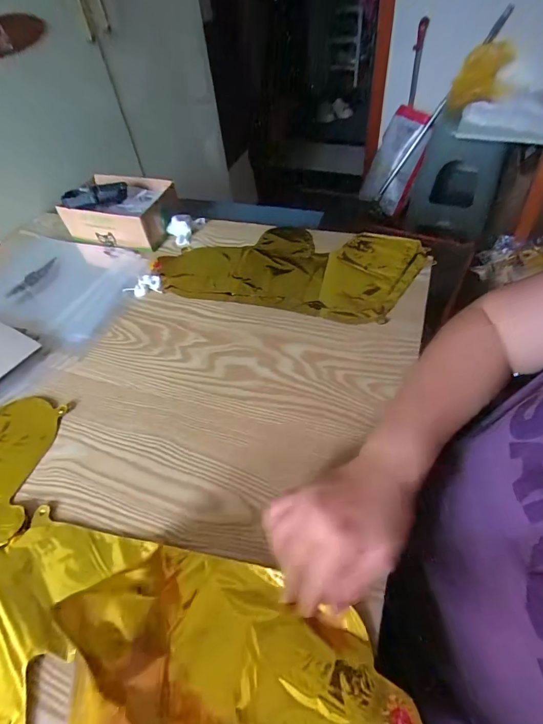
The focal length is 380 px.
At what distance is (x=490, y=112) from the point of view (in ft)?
6.058

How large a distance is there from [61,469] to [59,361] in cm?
17.0

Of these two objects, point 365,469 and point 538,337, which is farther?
point 538,337

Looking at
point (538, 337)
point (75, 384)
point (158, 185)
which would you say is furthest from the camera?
point (158, 185)

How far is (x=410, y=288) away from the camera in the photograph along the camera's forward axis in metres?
0.563

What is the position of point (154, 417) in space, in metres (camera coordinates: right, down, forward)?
(-0.142, 0.067, 0.456)

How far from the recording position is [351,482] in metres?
0.294

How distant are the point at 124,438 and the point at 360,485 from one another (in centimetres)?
28.6

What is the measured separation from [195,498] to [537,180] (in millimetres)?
1107

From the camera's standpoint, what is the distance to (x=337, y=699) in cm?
27.4

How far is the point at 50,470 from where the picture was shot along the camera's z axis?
1.382 feet

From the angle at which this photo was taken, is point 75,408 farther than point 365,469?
Yes

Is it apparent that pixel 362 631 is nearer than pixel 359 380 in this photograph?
Yes

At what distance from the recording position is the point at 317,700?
0.275 metres

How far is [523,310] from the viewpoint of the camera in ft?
1.206

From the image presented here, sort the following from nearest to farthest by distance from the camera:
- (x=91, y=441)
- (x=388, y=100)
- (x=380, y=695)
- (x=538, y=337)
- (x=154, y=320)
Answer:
(x=380, y=695)
(x=538, y=337)
(x=91, y=441)
(x=154, y=320)
(x=388, y=100)

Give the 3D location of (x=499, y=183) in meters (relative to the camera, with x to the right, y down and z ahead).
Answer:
(1.199, -0.943, 1.978)

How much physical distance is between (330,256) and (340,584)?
48.9 cm

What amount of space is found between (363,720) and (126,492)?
28.2cm

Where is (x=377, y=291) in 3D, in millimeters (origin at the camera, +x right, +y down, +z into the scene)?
(162, -108, 571)

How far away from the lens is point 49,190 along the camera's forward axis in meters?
1.013

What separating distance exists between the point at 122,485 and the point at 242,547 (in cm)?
15.0

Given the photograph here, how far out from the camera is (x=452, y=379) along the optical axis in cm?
38.6
